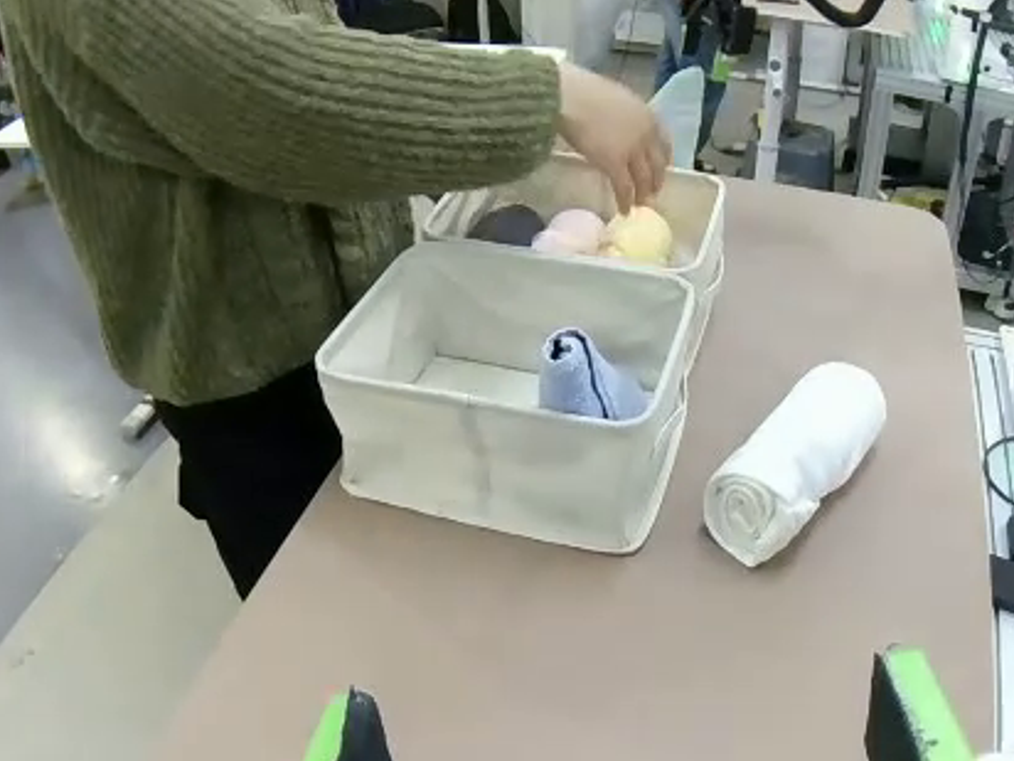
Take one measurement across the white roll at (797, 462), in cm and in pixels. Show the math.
Real size ~ 8.0 cm
Endpoints: (758, 426), (829, 491)
Apparent size = sqrt((829 - 758)**2 + (491 - 426)**2) = 96 px
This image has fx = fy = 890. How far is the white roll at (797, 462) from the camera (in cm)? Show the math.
Distance from the camera = focal length * real size / apparent size = 890 * 8.0 / 96 = 74.2 cm
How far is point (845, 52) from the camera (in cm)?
330.8
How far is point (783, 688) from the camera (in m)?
0.625
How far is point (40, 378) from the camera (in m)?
2.459
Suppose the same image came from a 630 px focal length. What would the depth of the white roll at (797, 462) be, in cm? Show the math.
Distance from the camera = focal length * real size / apparent size = 630 * 8.0 / 96 = 52.5 cm
